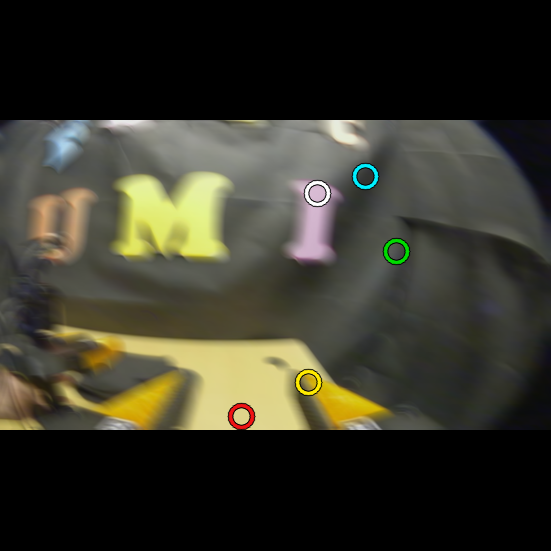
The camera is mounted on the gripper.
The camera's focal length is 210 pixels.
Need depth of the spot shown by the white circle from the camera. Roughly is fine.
26 in

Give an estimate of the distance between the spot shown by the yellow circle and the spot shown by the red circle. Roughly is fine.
15 in

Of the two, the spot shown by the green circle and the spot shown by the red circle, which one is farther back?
The spot shown by the green circle

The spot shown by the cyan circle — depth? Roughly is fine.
27 in

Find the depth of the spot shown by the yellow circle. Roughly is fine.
5 in

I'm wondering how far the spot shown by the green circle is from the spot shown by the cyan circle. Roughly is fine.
14 in

